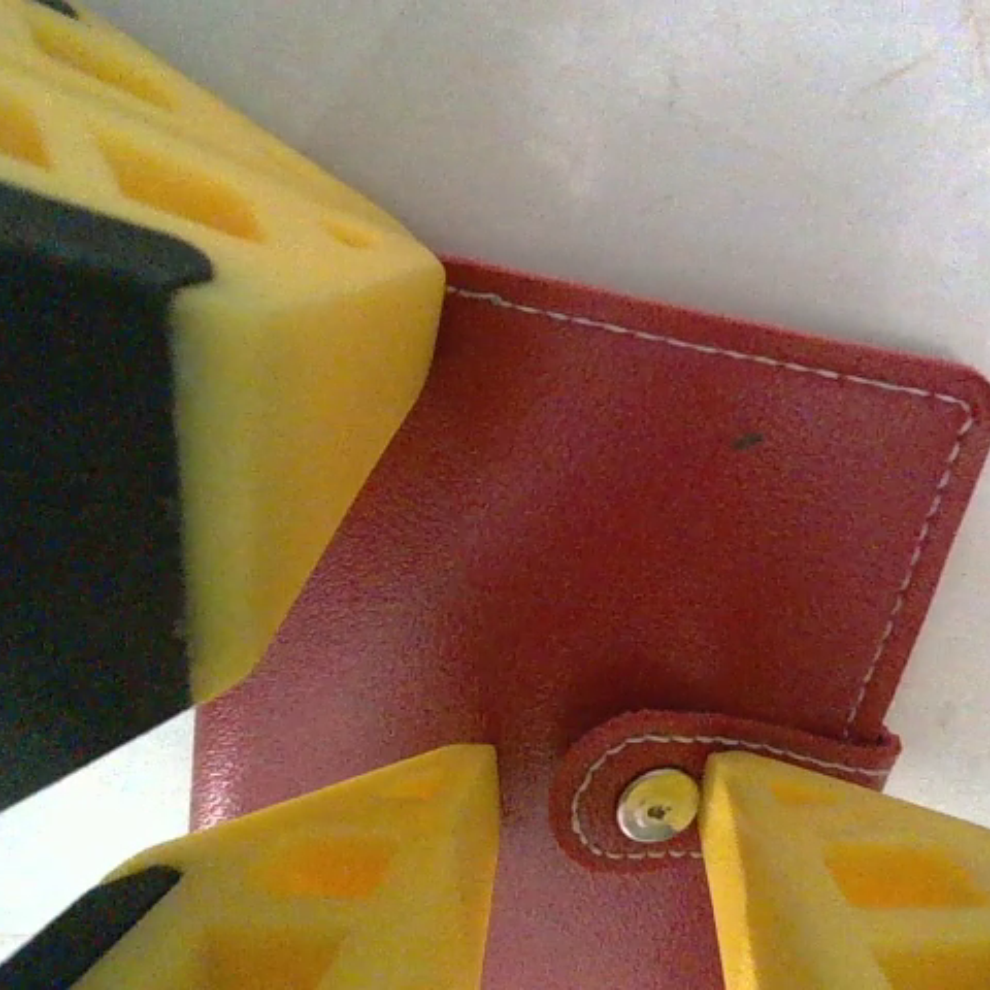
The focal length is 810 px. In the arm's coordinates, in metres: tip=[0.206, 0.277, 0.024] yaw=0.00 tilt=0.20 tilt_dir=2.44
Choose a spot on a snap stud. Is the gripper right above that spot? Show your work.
Snap stud: pixel (654, 809)
Spot straight below the gripper: (605, 784)
Offset right in the image: about 0.006 m
Offset up in the image: about -0.002 m
Image right, in the arm's axes = (cos(yaw), sin(yaw)) = (cos(0.00), sin(0.00)) = (1.000, 0.000)
Image up, in the arm's axes = (-sin(yaw), cos(yaw)) = (0.000, 1.000)
Move = offset right * image right + offset up * image up = 0.006 * (1.000, 0.000) + (-0.002) * (0.000, 1.000) = (0.006, -0.002) m
Target = tip + move = (0.206, 0.277) + (0.006, -0.002) = (0.212, 0.275) m
Length of the move = sqrt(0.006^2 + (-0.002)^2) = 0.006 m
Lined up (within 0.02 m)? 0.006 < 0.02, so yes
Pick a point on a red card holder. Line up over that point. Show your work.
Red card holder: pixel (661, 537)
Spot straight below the gripper: (605, 784)
Offset right in the image: about 0.005 m
Offset up in the image: about 0.030 m
Image right, in the arm's axes = (cos(yaw), sin(yaw)) = (cos(0.00), sin(0.00)) = (1.000, 0.000)
Image up, in the arm's axes = (-sin(yaw), cos(yaw)) = (0.000, 1.000)
Move = offset right * image right + offset up * image up = 0.005 * (1.000, 0.000) + 0.030 * (0.000, 1.000) = (0.005, 0.030) m
Target = tip + move = (0.206, 0.277) + (0.005, 0.030) = (0.211, 0.307) m
Length of the move = sqrt(0.005^2 + 0.030^2) = 0.030 m
Lined up to begin with (within 0.02 m)? 0.030 >= 0.02, so no
